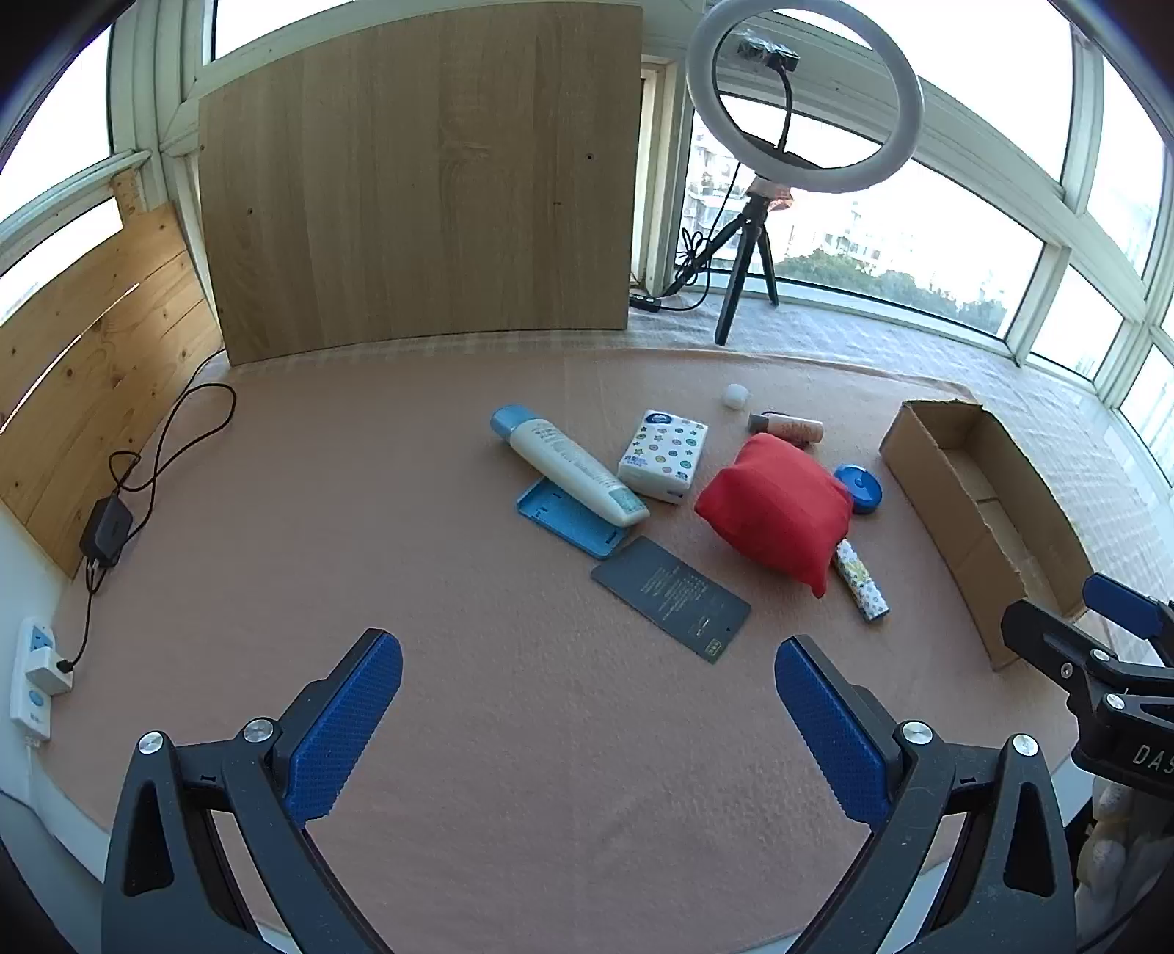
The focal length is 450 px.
If the gripper were directly over the card @ (662,588) but should be over the round blue tape measure, which way should it shift to correct the error, right or left?
(1) left (2) right
Answer: 2
To set a block down between the round blue tape measure and the bottle @ (532,435) in the image, which side of the bottle @ (532,435) should it go on, right or left?
(1) right (2) left
Answer: 1
If a horizontal line swept up the image from its bottom edge, which would it touch first, the card @ (662,588) or the bottle @ (532,435)?
(1) the card (2) the bottle
Answer: 1
